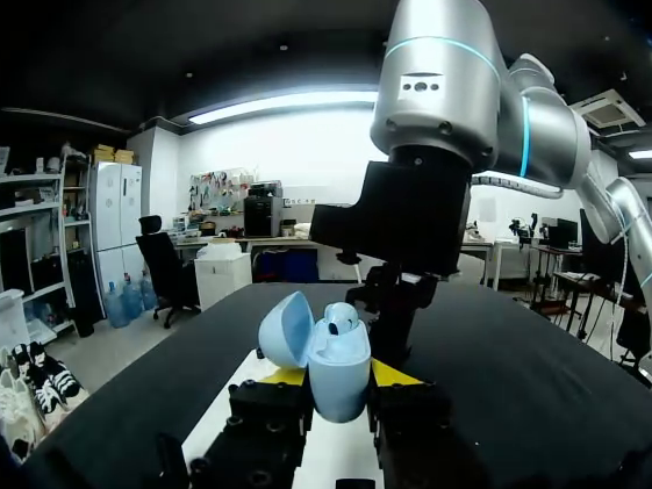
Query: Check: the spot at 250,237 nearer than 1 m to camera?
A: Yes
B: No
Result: B: No
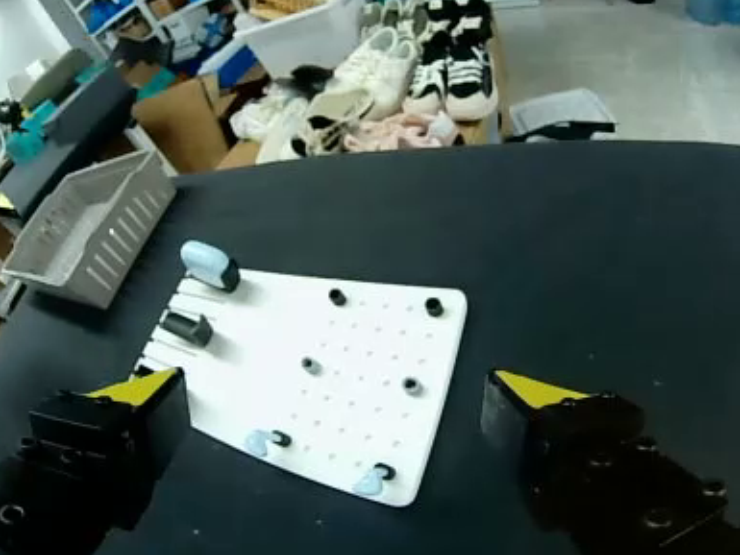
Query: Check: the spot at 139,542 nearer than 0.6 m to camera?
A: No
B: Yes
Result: B: Yes
